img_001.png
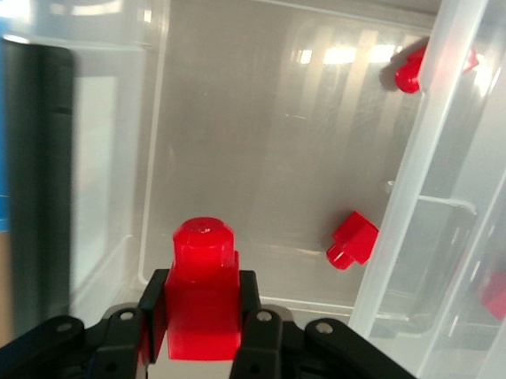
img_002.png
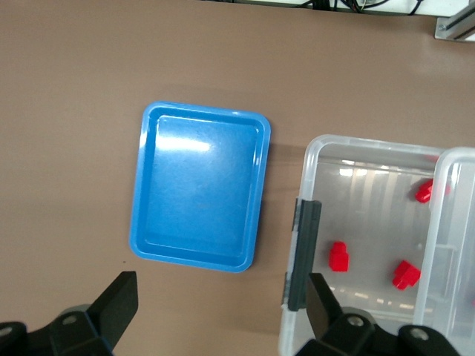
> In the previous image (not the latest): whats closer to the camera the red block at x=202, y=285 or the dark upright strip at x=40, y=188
red block
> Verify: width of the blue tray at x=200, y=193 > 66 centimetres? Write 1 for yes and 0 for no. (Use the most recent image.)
0
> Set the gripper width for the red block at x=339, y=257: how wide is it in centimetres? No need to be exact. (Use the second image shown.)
4
